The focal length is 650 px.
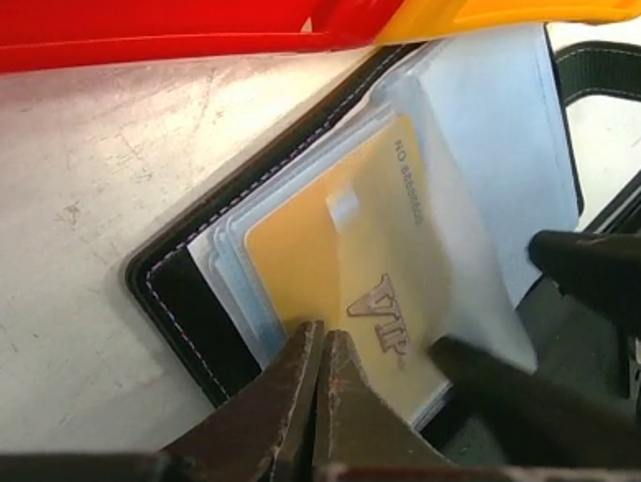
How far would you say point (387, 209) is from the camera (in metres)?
0.16

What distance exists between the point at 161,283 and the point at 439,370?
0.09 metres

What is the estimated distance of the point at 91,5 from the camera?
0.264ft

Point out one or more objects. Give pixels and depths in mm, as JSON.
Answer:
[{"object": "card holder", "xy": [188, 296], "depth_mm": 133}, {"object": "yellow credit card", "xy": [365, 260], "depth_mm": 156}]

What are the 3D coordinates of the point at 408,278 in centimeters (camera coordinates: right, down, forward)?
(2.3, 1.0, 16.7)

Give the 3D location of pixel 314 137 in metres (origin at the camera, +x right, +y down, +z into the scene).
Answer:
(-0.001, -0.023, 0.149)

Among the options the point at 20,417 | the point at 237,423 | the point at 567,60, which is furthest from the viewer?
the point at 567,60

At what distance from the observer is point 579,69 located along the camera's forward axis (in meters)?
0.23

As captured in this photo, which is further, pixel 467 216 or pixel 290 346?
pixel 467 216

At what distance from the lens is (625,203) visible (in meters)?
0.29

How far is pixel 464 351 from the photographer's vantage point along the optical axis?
0.570 ft

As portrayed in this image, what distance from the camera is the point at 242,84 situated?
14.1 cm

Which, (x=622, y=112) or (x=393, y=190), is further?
(x=622, y=112)

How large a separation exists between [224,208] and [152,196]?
0.048ft

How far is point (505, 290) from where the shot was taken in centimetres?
19.6

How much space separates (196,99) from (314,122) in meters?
0.03

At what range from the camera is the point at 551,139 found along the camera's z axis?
0.21 meters

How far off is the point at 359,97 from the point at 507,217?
0.07 metres
